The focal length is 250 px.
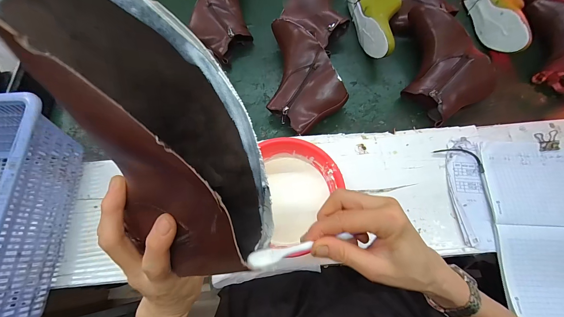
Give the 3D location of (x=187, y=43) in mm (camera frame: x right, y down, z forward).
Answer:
(-63, -77, 169)

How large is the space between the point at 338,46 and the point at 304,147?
347 millimetres

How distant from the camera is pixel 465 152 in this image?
484 millimetres

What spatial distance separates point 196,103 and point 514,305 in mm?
559

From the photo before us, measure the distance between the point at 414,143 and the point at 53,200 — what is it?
2.187 feet

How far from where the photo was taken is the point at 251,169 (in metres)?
0.21

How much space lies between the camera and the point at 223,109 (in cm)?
18.7

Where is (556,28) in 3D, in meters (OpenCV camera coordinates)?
(0.608, -0.289, 0.558)

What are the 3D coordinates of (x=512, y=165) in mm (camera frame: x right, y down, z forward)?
(430, 13, 470)

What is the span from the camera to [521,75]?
59.5 cm

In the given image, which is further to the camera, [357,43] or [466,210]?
[357,43]

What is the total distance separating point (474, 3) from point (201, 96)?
2.615 ft

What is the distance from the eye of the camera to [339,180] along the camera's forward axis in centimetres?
41.9

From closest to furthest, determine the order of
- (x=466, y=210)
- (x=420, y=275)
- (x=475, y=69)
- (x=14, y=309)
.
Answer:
(x=420, y=275), (x=14, y=309), (x=466, y=210), (x=475, y=69)

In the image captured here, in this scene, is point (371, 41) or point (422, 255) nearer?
point (422, 255)

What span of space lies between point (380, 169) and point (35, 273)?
61.0 centimetres

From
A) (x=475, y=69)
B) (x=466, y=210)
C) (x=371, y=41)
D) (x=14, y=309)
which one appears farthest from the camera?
(x=371, y=41)

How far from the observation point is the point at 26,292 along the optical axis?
1.247ft

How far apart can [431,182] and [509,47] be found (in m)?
0.39

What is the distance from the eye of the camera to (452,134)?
1.649 ft

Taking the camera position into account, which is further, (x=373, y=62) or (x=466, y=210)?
(x=373, y=62)

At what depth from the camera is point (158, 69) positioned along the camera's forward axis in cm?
17.8

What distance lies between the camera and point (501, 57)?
61.1cm
